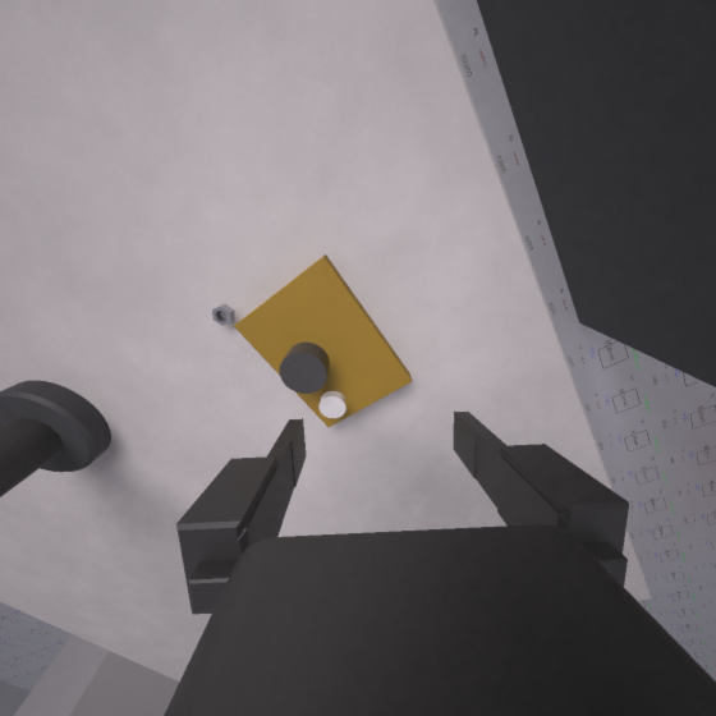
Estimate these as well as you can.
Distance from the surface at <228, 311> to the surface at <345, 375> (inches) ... 3.8 inches
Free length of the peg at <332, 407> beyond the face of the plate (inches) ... 0.3 inches
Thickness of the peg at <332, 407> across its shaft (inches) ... 0.8 inches
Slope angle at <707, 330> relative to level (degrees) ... 90 deg
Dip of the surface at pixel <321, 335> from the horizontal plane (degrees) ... 0 deg
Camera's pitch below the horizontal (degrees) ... 64 deg
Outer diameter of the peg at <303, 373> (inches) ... 1.3 inches
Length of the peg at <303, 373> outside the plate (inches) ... 0.7 inches
